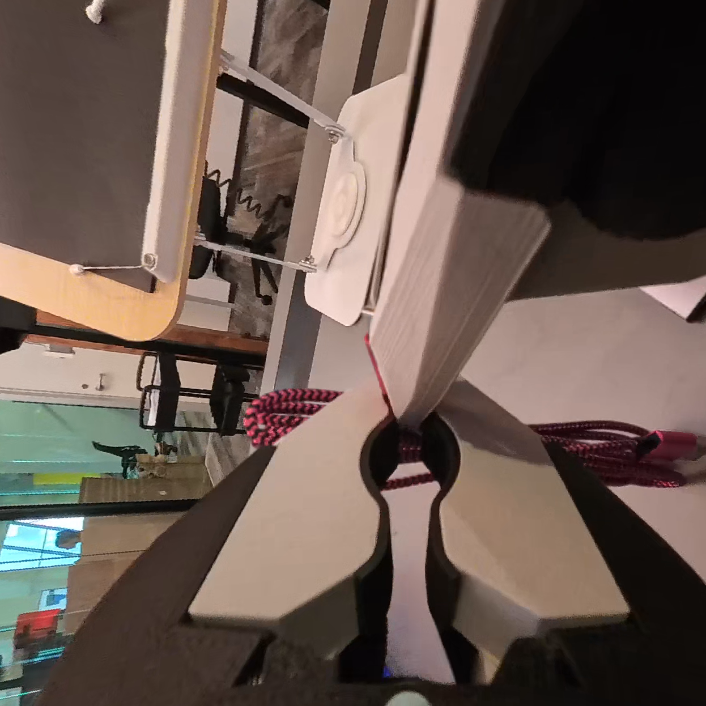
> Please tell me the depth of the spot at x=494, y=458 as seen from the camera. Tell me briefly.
The spot at x=494, y=458 sits about 0.3 ft away.
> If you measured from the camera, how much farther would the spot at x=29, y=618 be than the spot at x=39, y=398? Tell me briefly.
Depth difference is 3.6 ft.
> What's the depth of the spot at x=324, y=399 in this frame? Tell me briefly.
Somewhere near 0.4 ft.
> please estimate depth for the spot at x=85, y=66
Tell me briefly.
It's 1.4 ft away.
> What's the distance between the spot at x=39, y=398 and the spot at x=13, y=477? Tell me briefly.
Roughly 4.5 ft in a straight line.
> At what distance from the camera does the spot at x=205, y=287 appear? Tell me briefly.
It's 13.4 ft away.
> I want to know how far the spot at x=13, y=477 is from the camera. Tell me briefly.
Roughly 15.2 ft.
